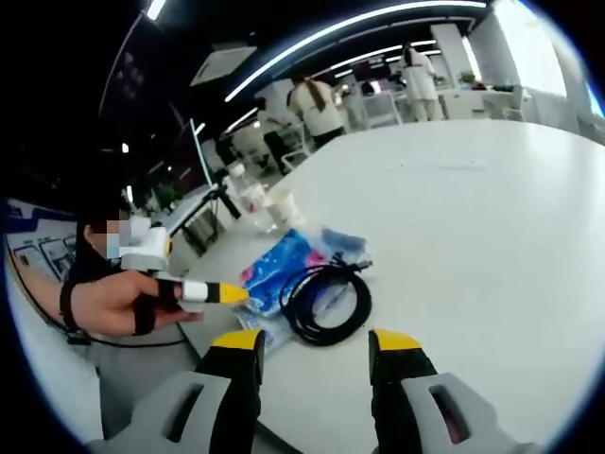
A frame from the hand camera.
The camera's distance to pixel (280, 187) comes out to 741 mm.
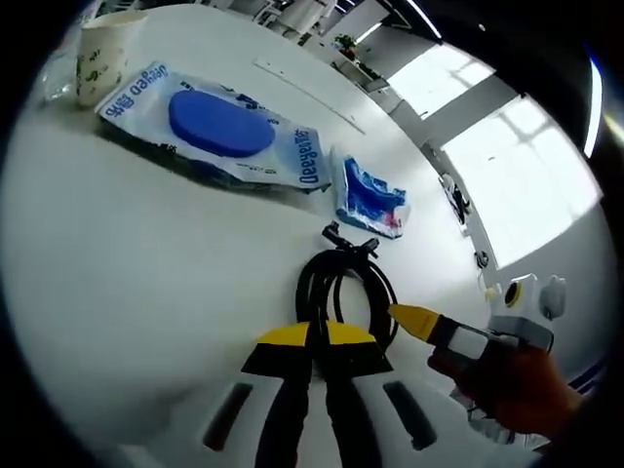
The camera's distance to pixel (191, 175) comes out to 121 mm.
